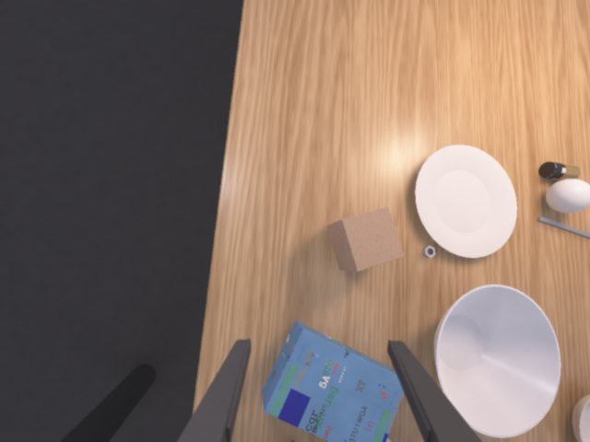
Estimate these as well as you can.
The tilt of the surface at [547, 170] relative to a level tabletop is 89 deg.
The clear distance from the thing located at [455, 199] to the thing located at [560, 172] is 8.9 cm.
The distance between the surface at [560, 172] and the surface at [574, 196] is 6.4 cm.
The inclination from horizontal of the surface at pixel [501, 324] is 53 deg.
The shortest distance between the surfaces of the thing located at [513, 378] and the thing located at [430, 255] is 8.1 cm.
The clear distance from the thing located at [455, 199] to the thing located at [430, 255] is 1.0 cm.
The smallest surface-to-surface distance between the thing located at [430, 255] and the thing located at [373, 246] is 8.5 cm.
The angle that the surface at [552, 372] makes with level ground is 61 deg.
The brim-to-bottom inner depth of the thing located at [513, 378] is 8.0 cm.
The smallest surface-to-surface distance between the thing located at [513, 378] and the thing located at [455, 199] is 7.1 cm.
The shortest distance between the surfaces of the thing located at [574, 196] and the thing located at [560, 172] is 0.9 cm.
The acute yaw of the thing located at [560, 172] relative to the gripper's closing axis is 4 deg.
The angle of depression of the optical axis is 77 deg.
